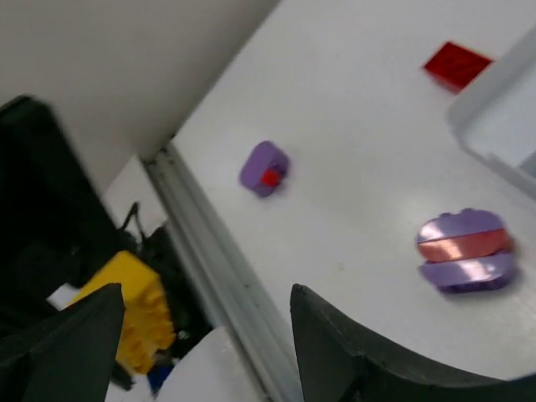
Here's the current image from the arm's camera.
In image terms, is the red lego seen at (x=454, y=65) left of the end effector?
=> no
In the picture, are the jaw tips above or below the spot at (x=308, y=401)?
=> above
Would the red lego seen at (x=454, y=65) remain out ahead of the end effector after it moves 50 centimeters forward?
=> no
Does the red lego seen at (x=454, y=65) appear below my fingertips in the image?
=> no
